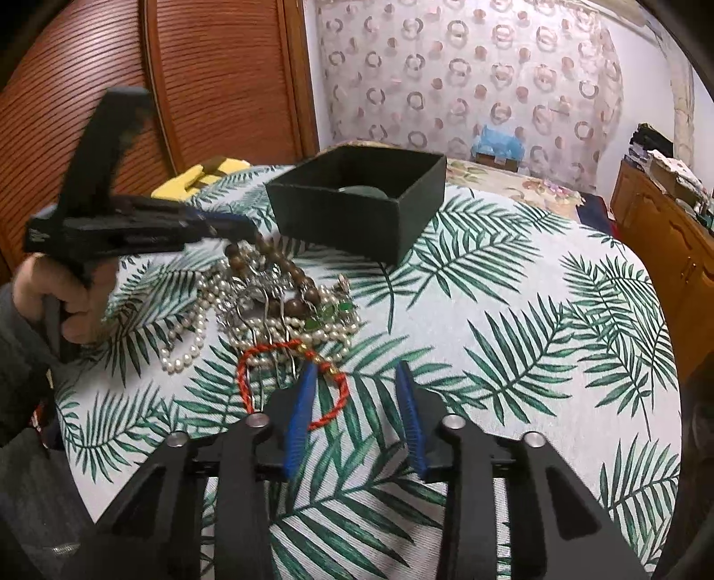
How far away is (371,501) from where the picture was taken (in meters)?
0.10

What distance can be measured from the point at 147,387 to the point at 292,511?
0.13 meters

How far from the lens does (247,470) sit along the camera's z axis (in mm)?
56

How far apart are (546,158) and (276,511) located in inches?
87.53

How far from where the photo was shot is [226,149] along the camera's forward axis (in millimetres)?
902

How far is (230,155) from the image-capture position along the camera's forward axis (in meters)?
0.93

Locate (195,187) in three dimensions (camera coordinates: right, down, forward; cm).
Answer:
(-45.2, -32.0, 63.2)

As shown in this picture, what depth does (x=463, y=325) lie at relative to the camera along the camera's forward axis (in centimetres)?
16.5

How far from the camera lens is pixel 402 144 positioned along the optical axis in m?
1.92

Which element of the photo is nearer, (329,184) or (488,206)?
(488,206)

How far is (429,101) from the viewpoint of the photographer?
157.2 centimetres

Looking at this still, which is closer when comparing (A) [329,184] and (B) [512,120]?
(A) [329,184]

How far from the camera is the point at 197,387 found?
14.8 cm

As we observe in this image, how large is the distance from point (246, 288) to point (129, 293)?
0.592ft

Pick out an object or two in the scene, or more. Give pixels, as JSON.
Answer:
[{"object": "red cord bracelet", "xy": [286, 353]}]

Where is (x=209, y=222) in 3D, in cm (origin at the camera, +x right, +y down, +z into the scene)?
(-10.3, -5.5, 16.9)

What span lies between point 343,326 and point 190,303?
0.14 metres

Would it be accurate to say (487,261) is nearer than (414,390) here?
No
